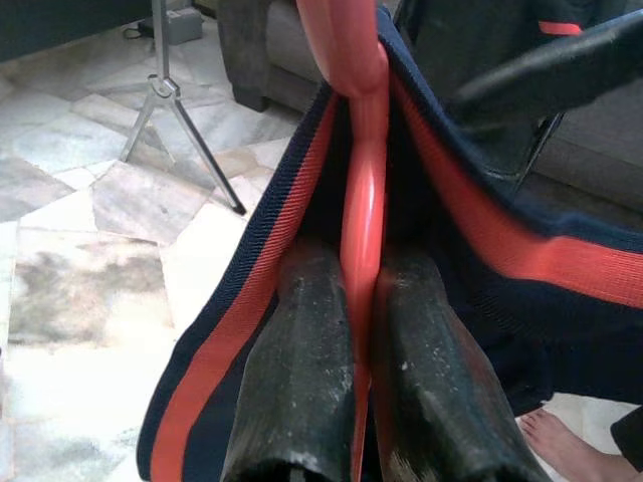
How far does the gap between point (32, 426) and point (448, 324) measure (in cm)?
83.1

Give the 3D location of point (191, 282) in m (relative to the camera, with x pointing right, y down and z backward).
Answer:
(-0.285, 0.090, -0.897)

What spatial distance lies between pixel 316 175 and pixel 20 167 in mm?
1244

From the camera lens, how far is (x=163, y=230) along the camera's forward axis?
3.215ft

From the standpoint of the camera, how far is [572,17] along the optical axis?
575 mm

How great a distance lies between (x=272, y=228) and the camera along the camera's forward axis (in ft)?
0.28

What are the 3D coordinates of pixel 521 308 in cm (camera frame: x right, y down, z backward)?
(4.7, 1.5, -9.3)

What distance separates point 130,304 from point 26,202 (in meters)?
0.41

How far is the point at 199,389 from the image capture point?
110 mm

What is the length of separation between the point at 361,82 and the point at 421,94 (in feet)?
0.04

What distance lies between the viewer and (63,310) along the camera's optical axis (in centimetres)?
80.3

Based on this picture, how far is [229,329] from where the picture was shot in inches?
3.81

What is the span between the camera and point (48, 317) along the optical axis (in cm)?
78.8

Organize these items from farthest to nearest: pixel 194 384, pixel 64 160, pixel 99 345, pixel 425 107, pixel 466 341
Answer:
pixel 64 160 → pixel 99 345 → pixel 194 384 → pixel 425 107 → pixel 466 341

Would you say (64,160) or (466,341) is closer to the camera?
(466,341)

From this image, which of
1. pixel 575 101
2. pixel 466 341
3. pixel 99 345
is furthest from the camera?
pixel 99 345

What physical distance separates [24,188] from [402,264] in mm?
1193

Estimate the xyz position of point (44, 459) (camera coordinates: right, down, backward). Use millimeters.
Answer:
(-435, 343, -639)

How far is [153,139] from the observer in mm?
1204

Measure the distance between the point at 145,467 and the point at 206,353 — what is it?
0.06 metres

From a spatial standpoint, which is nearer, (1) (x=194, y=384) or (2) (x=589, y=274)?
(2) (x=589, y=274)

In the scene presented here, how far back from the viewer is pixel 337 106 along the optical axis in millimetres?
81

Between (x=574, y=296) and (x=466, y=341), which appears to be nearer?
(x=466, y=341)
